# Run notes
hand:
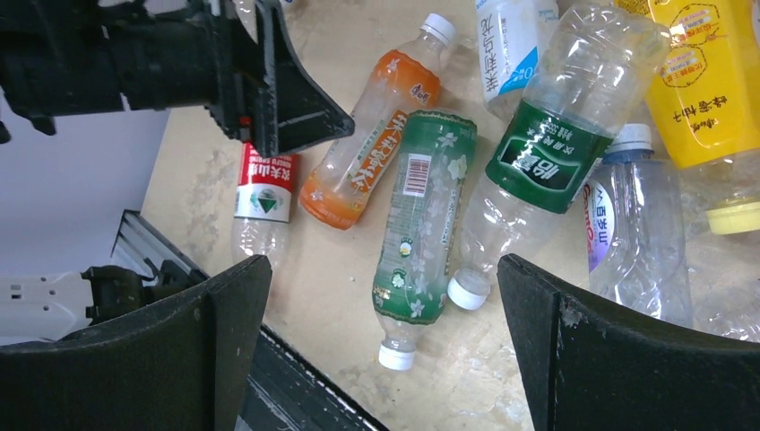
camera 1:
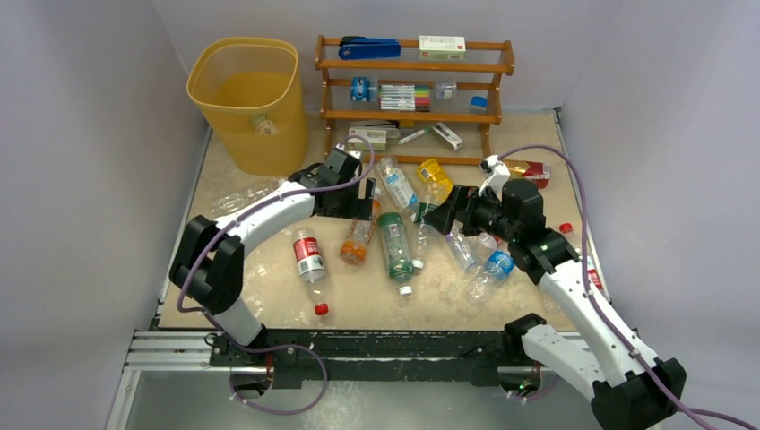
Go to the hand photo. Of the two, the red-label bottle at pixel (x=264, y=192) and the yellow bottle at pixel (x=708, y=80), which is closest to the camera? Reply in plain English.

That's the yellow bottle.

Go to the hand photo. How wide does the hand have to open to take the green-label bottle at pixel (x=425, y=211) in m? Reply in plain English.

0.06 metres or so.

